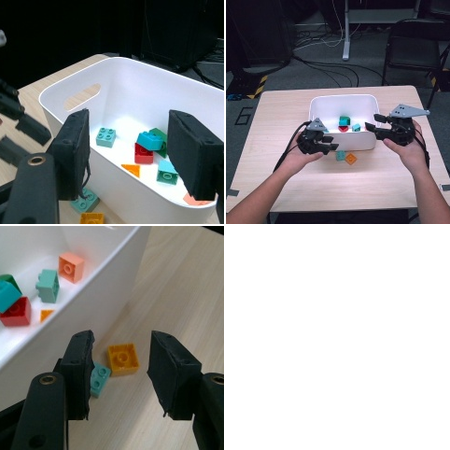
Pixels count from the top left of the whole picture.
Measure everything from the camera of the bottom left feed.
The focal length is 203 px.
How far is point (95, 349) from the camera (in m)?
0.26
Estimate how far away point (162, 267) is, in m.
0.34
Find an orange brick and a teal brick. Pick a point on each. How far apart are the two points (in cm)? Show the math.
Orange brick: pixel (123, 358), depth ≈ 24.1 cm
Teal brick: pixel (99, 377), depth ≈ 22.3 cm
Gap in the image plane ≈ 3.5 cm
Depth gap = 24.1 - 22.3 = 1.8 cm
Distance = √(gap in the image plane² + depth gap²) = √(3.5² + 1.8²) = 3.9 cm
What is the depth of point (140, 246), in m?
0.18
